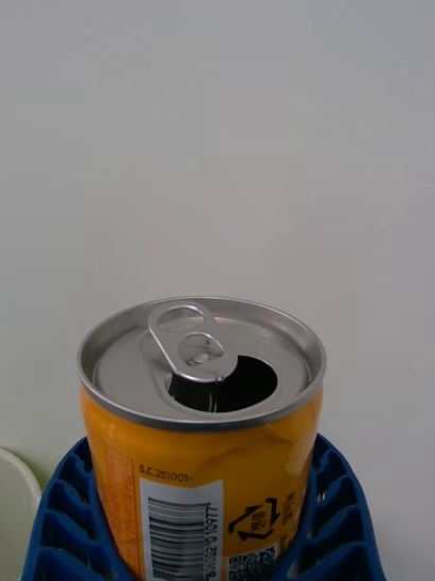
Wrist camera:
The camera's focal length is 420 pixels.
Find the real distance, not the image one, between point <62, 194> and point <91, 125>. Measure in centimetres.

I'd say 3.9 centimetres.

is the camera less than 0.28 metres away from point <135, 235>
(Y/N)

Y

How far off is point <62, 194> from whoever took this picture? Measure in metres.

It's about 0.213 metres away.

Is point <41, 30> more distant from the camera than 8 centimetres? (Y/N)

Y

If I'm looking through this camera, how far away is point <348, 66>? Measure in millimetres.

The camera is 167 millimetres from point <348, 66>.

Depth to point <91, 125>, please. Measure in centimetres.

19.6 centimetres or so.

